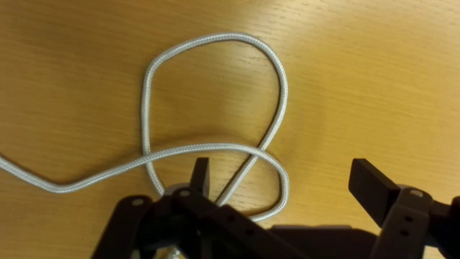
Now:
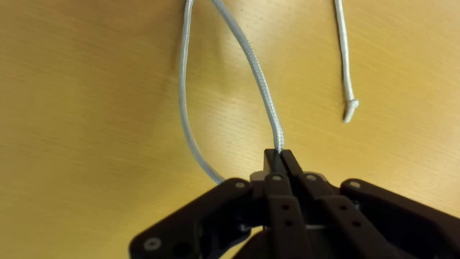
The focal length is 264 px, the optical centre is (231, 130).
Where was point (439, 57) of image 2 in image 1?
out of view
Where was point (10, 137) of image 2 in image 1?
out of view
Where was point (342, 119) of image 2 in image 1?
out of view
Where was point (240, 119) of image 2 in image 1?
out of view
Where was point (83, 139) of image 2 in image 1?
out of view
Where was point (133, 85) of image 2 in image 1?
out of view
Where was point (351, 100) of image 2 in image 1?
out of view
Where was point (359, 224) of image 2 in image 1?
on the gripper
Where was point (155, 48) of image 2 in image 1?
out of view
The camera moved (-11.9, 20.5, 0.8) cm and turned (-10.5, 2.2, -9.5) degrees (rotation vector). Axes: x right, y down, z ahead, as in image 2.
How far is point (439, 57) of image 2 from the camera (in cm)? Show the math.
Match in image 1: out of view, so can't triangulate
Depth by eye ≈ 28.8 cm
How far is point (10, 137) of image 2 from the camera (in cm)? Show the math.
Match in image 1: out of view, so can't triangulate
Depth by eye ≈ 26.5 cm
